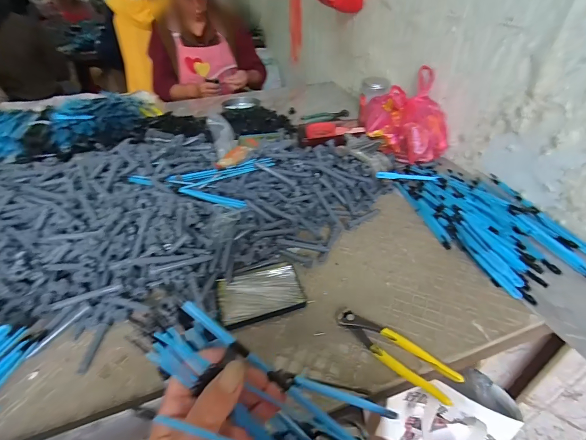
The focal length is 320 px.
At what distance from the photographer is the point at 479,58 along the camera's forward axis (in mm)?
667

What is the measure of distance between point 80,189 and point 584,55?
2.907 ft

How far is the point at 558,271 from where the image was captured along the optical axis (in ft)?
1.609

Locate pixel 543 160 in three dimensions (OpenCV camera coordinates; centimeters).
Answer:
(46.9, -11.0, 57.5)

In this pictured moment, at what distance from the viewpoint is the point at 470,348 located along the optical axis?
408 mm

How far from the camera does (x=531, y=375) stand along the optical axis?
672mm

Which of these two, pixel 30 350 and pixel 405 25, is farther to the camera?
pixel 405 25

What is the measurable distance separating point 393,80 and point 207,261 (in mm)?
791

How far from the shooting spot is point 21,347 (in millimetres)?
430

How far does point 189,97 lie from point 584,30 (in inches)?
49.94

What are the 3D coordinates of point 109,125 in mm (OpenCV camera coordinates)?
(-492, -252, 893)

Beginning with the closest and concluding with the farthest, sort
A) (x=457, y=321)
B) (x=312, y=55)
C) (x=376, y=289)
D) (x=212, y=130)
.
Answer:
(x=457, y=321) → (x=376, y=289) → (x=212, y=130) → (x=312, y=55)

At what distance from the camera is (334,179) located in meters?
0.683

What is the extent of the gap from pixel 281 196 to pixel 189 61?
3.335ft

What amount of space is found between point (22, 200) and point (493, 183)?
93.7cm

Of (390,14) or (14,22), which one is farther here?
(14,22)

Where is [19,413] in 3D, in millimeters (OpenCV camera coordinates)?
(-321, 229, 381)

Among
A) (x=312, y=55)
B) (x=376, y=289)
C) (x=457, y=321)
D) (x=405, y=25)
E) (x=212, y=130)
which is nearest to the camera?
(x=457, y=321)

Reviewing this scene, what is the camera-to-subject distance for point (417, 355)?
15.57 inches

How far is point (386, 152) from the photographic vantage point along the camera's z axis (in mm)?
785

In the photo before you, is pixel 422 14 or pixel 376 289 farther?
pixel 422 14

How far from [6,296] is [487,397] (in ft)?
2.898

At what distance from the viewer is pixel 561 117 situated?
530 millimetres
